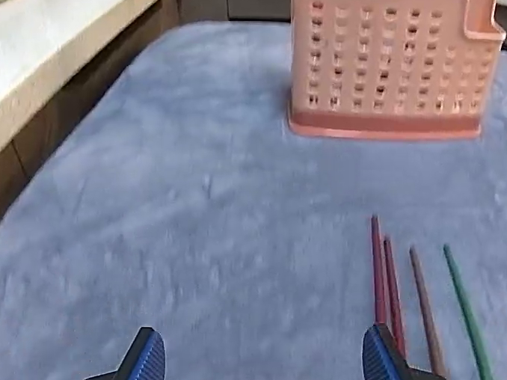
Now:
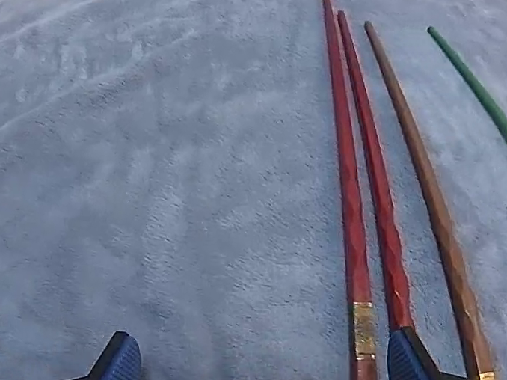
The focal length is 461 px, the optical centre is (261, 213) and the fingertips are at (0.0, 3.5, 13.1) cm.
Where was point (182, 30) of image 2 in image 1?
[252, 256]
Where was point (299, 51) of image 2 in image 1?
[350, 285]
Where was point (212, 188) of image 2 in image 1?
out of view
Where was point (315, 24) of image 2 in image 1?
[365, 253]
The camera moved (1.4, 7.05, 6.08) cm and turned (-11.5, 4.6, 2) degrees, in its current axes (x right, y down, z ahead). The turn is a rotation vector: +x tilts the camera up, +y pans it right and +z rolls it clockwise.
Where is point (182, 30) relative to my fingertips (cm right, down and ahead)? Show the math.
Match in image 1: (252, 256)
Lens distortion: too large to triangulate
Depth ≈ 24.0 cm
Right of the camera ≈ -4.4 cm
Down from the camera ≈ -10.2 cm
Offset = (right, down, depth) - fingertips = (-4.4, -10.2, 24.0) - (0.0, 3.5, 13.1) = (-4.4, -13.7, 10.9) cm
Between the fingers? no
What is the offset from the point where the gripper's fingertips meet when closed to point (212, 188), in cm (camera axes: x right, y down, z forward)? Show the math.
Match in image 1: out of view, so can't triangulate
Depth ≈ 17.9 cm
Right of the camera = (x - centre x) · depth / focal length = (212 - 261) · 17.9 / 461 = -1.9 cm
Down from the camera = (y - centre y) · depth / focal length = (188 - 213) · 17.9 / 461 = -1.0 cm
Offset = (right, down, depth) - fingertips = (-1.9, -1.0, 17.9) - (0.0, 3.5, 13.1) = (-1.9, -4.5, 4.8) cm
Between the fingers? no
